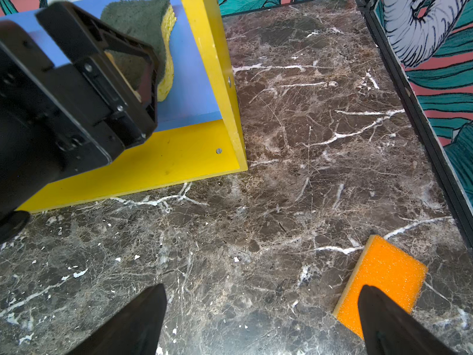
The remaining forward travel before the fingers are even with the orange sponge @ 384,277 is 11.1 cm.
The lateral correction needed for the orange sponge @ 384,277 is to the right.
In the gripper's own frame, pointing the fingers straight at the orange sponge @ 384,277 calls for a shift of 15.9 cm to the right and 12.3 cm down.
